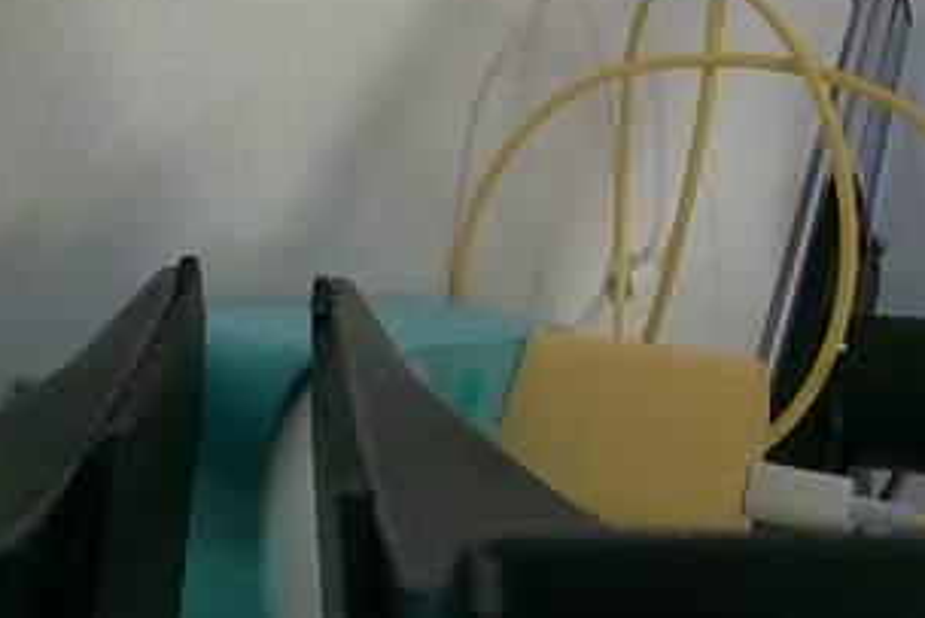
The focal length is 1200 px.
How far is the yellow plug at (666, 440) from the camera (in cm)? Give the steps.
Real span ≈ 4.2 cm
Edge pixels: (505, 416), (758, 454)
Span in the image = √((758 - 505)² + (454 - 416)²) = 256 px
Depth = focal length × real span / span in the image = 1200 × 4.2 / 256 = 19.7 cm
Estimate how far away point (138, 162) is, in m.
0.199
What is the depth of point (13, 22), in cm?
18.0
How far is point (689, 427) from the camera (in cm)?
19.7
